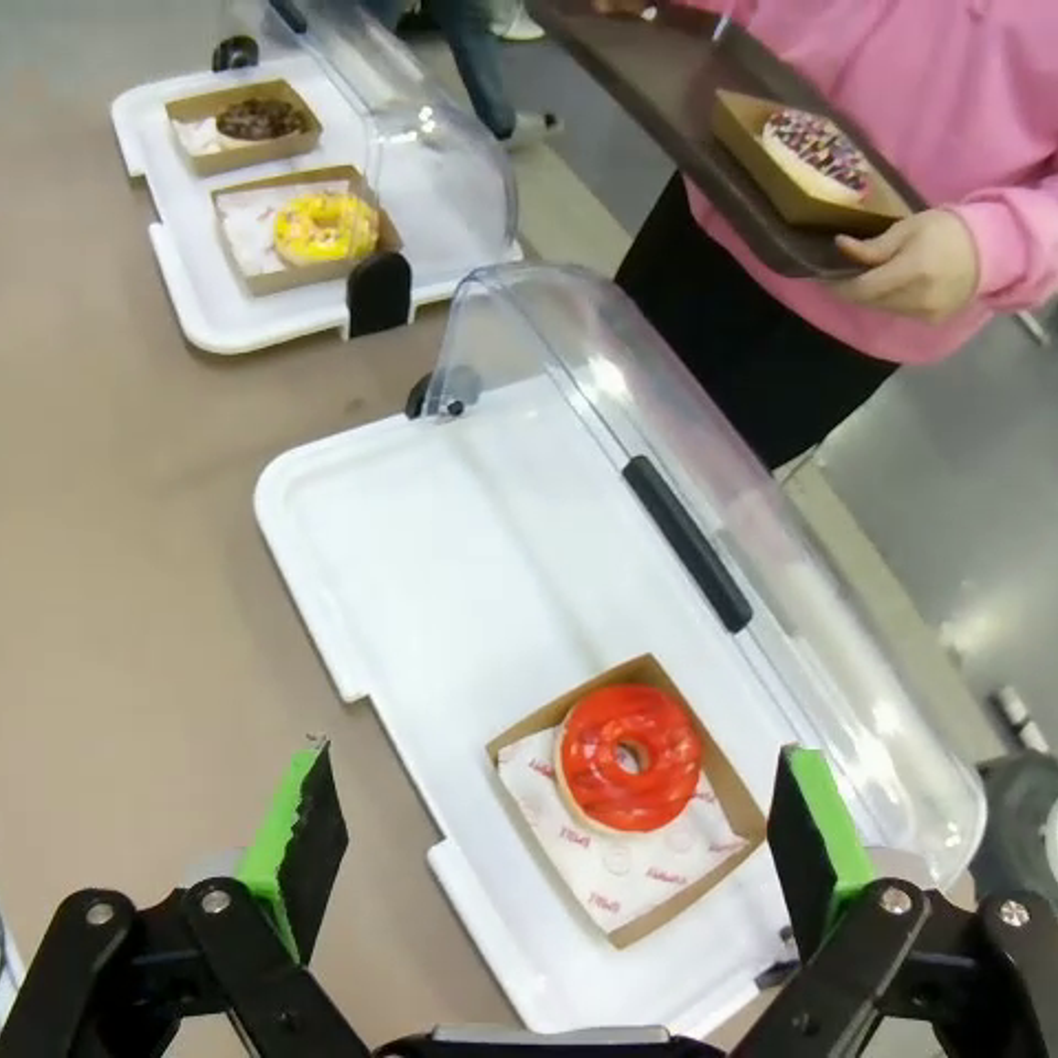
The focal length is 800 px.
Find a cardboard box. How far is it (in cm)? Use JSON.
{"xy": [642, 671], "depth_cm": 50.2}
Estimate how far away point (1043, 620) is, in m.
1.953
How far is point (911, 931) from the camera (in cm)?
8.1
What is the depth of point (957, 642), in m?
1.834
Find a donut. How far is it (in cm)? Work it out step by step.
Position in the image: (629, 739)
Endpoints: (628, 686), (628, 832)
Size in pixels = 832 − 686 = 146 px
Actual size ≈ 9.0 cm
Depth = focal length × actual size / size in pixels = 800 × 9.0 / 146 = 49.3 cm
